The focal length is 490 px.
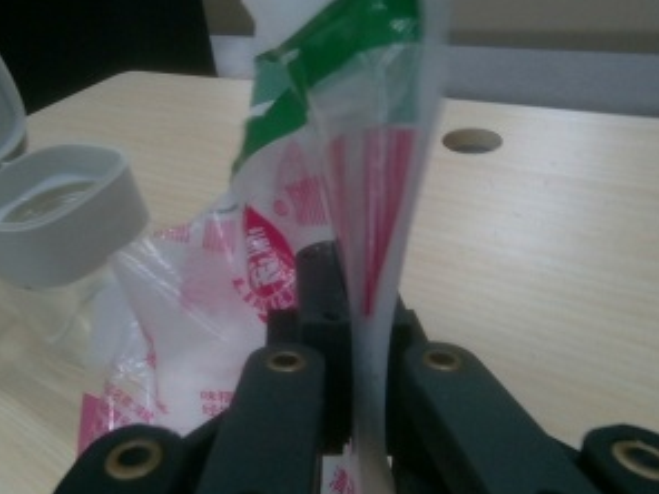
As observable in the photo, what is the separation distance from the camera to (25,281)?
0.718ft

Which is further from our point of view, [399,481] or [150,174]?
[150,174]

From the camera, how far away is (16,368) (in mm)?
272

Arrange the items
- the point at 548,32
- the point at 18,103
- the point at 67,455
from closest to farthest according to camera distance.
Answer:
the point at 67,455 < the point at 18,103 < the point at 548,32

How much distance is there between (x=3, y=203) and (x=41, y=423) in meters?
0.118

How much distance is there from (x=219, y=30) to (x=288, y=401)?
2.272 metres

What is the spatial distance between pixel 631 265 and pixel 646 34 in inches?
55.32

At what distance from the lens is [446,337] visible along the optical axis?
0.265 metres

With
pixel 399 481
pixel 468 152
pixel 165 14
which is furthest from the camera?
pixel 165 14

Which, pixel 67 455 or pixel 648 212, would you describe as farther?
pixel 648 212

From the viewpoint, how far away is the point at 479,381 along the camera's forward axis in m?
0.067

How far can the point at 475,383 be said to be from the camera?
0.218 ft

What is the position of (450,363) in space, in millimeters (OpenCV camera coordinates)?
(17, 17, 72)

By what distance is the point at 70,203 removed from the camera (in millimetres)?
207

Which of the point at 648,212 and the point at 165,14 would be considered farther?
the point at 165,14

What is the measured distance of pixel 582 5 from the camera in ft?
4.646

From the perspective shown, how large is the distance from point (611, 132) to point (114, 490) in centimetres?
46.8

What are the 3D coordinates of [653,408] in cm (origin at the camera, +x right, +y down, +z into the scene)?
(14.3, 7.2, 22.6)

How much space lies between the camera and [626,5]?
1360 mm

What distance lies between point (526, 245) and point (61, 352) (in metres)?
0.294

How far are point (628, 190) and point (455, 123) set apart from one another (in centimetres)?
16.0

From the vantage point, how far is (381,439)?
7.6cm

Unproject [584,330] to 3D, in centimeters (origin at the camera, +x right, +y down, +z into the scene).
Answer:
(13.2, 4.3, 26.3)
